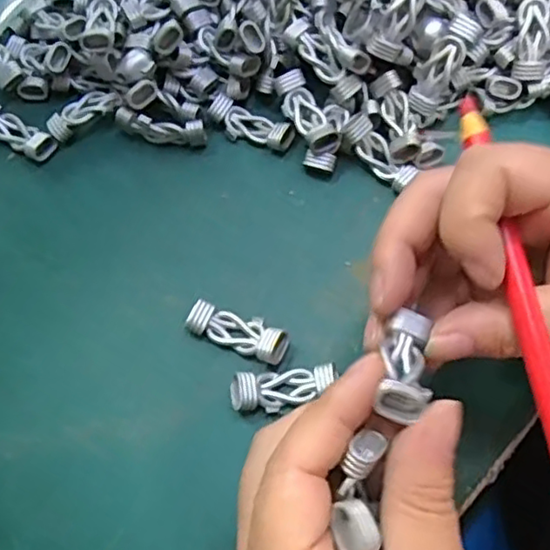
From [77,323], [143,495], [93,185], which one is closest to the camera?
[143,495]

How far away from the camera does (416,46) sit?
0.311 m

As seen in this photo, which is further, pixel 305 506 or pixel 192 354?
pixel 192 354

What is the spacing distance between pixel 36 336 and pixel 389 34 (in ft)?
0.706

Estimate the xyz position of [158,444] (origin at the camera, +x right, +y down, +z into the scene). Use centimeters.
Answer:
(-4.8, 7.0, 26.5)

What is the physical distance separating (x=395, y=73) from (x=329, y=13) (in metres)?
0.044

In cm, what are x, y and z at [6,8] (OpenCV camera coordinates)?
(-14.9, -14.8, 35.1)

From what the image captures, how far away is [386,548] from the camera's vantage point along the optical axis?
177 millimetres

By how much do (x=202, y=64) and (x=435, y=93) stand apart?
0.118m

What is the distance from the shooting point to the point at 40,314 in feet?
0.948

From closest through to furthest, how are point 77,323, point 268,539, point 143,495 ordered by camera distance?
point 268,539, point 143,495, point 77,323

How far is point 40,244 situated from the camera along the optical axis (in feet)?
0.992

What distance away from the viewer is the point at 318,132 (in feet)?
1.002

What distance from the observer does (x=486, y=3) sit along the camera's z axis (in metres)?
0.308

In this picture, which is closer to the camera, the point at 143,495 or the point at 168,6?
the point at 143,495

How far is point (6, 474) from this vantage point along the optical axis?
262 mm

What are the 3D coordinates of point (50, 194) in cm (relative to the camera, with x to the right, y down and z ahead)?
(-11.1, -4.0, 31.4)

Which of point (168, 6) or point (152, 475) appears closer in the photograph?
point (152, 475)

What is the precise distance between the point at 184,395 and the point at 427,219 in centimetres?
12.9

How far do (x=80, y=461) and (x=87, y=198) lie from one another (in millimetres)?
125

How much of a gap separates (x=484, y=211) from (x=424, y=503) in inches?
3.42

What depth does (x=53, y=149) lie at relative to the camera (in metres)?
0.321

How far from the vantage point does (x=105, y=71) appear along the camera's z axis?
1.042 feet
